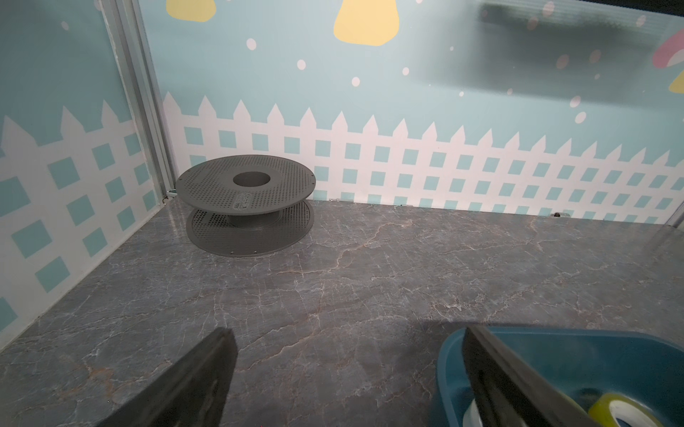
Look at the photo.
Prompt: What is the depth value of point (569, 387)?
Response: about 9.3 in

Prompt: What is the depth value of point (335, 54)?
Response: about 15.6 in

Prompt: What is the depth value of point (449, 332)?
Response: about 10.4 in

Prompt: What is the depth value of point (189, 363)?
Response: about 2.9 in

